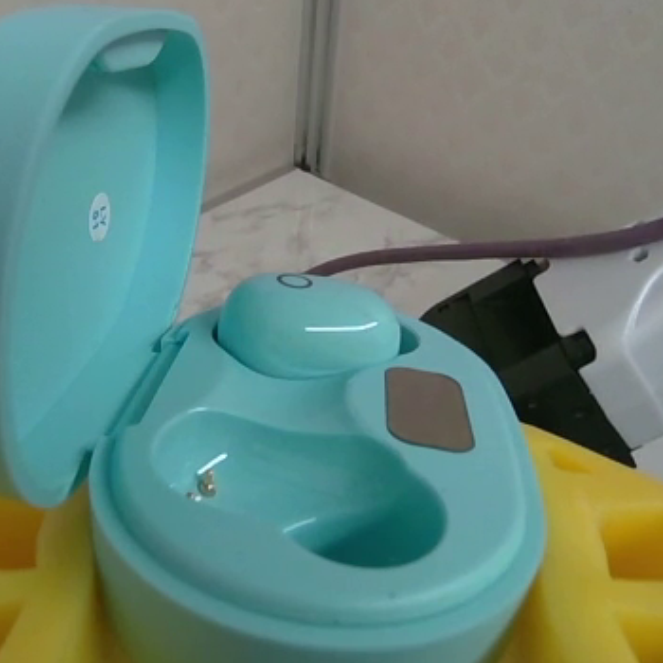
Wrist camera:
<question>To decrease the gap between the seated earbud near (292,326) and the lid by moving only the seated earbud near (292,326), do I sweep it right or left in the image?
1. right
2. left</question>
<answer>2.</answer>
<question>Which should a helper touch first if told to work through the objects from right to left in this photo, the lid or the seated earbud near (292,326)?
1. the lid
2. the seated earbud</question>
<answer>2.</answer>
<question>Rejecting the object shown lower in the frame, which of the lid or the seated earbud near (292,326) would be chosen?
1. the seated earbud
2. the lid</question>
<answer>2.</answer>
